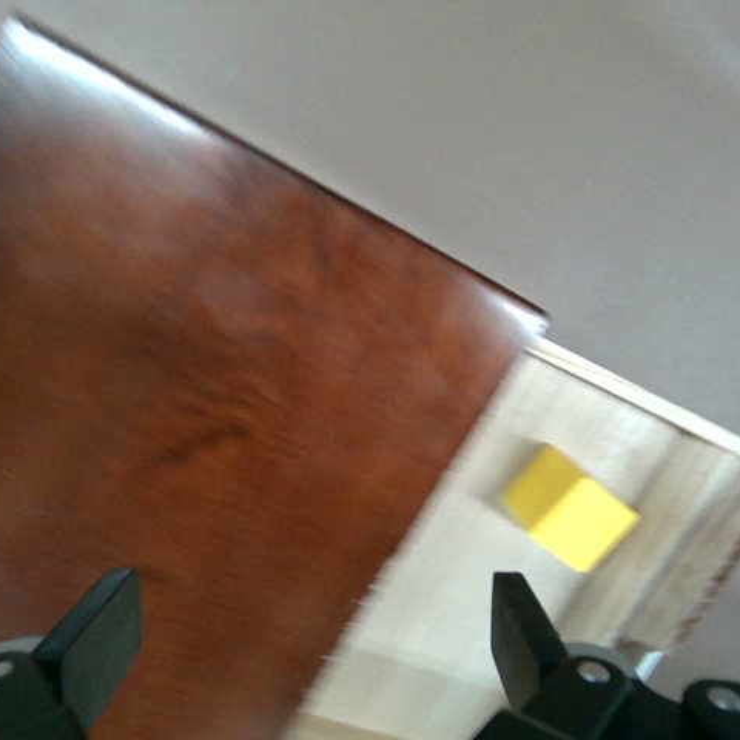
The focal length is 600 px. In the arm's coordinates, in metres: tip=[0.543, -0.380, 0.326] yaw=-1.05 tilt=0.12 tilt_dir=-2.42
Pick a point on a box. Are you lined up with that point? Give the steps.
Box: at (196, 386)
Spot straight below the gripper: (325, 455)
Offset right in the picture ≈ -0.058 m
Offset up in the picture ≈ 0.036 m
Picture right, in the arm's axes = (cos(yaw), sin(yaw)) = (cos(-1.05), sin(-1.05)) = (0.498, -0.867)
Picture up, in the arm's axes = (-sin(yaw), cos(yaw)) = (0.867, 0.498)
Move = offset right · picture right + offset up · picture up = -0.058 · (0.498, -0.867) + 0.036 · (0.867, 0.498) = (0.002, 0.068) m
Goal = tip + move = (0.543, -0.380) + (0.002, 0.068) = (0.545, -0.312) m
Length of the move = √(0.002² + 0.068²) = 0.068 m
Lined up (within 0.02 m)? 0.068 ≥ 0.02, so no
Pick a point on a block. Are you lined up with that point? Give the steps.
Block: at (571, 503)
Spot straight below the gripper: (325, 455)
Offset right in the picture ≈ 0.142 m
Offset up in the picture ≈ -0.054 m
Picture right, in the arm's axes = (cos(yaw), sin(yaw)) = (cos(-1.05), sin(-1.05)) = (0.498, -0.867)
Picture up, in the arm's axes = (-sin(yaw), cos(yaw)) = (0.867, 0.498)
Move = offset right · picture right + offset up · picture up = 0.142 · (0.498, -0.867) + (-0.054) · (0.867, 0.498) = (0.024, -0.150) m
Goal = tip + move = (0.543, -0.380) + (0.024, -0.150) = (0.567, -0.530) m
Length of the move = √(0.024² + (-0.150)²) = 0.152 m
Lined up (within 0.02 m)? 0.152 ≥ 0.02, so no
